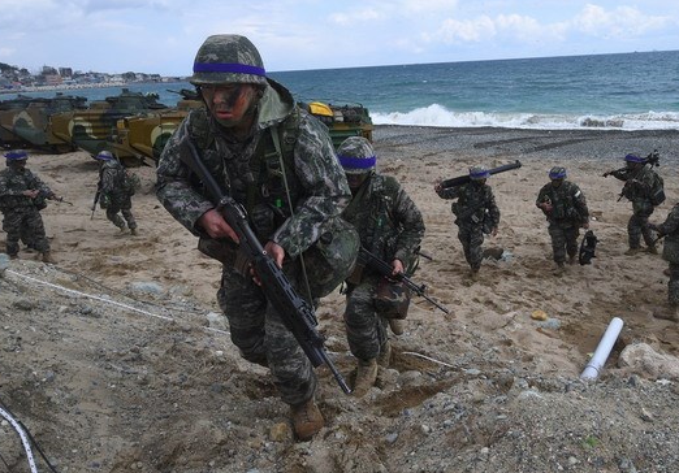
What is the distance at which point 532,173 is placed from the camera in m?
14.9

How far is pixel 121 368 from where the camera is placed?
13.2ft

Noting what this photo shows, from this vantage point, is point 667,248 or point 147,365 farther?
point 667,248

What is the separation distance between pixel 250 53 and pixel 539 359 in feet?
12.4

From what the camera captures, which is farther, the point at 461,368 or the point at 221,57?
the point at 461,368

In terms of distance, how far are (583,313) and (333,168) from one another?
4776 mm

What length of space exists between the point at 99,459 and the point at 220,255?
1.15 meters

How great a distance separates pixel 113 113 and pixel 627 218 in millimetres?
12434

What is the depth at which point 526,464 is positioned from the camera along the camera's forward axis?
8.54 ft

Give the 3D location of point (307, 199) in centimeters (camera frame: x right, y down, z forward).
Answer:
(-16, -18, 301)

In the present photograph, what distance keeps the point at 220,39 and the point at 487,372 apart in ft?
9.56

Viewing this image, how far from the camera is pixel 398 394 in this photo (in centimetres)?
404

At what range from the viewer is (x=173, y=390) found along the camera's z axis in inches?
151

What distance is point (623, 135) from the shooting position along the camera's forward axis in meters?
23.1

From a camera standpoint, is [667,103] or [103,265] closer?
[103,265]

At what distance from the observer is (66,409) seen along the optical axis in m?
3.30

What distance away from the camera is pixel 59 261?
8508 millimetres

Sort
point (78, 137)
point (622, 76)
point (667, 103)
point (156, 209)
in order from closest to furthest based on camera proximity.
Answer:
point (156, 209)
point (78, 137)
point (667, 103)
point (622, 76)

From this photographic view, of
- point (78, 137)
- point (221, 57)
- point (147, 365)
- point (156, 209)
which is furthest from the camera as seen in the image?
point (78, 137)

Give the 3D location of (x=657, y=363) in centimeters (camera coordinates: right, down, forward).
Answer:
(260, 104, 502)

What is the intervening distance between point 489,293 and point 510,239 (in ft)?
8.08

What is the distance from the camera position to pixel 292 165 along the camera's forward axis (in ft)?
9.92

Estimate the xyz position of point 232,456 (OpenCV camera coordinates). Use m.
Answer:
(-0.54, 1.11, 3.06)
